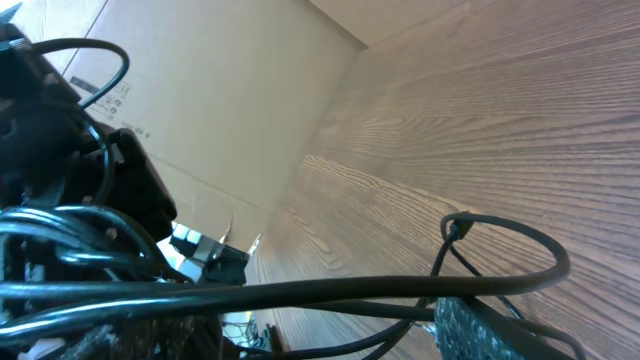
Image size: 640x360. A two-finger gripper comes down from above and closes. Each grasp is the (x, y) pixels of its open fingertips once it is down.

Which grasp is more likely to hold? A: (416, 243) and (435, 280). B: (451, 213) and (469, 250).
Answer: B

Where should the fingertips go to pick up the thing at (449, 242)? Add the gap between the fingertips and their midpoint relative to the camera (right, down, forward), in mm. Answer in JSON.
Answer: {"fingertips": [[455, 212], [470, 248]], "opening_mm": 54, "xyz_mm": [165, 59, 368]}

